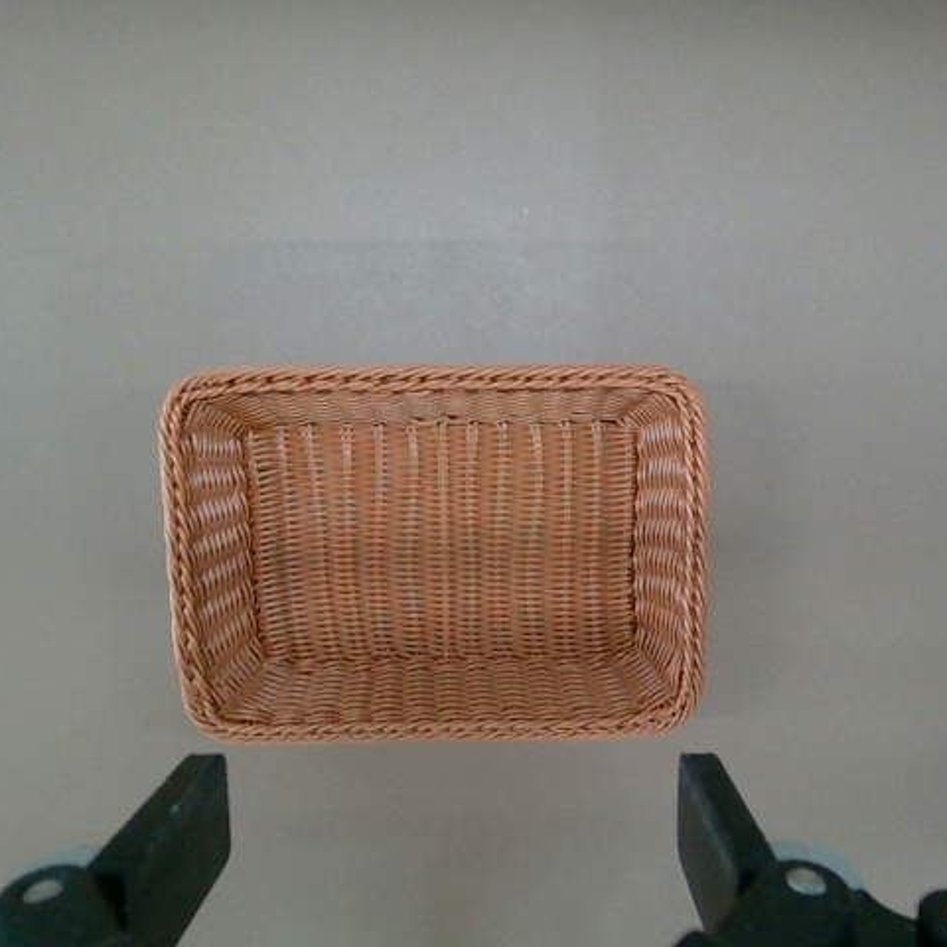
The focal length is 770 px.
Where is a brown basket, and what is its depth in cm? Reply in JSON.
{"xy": [421, 553], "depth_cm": 54.4}
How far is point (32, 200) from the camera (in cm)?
50.9
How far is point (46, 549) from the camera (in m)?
0.539
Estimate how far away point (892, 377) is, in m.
0.541
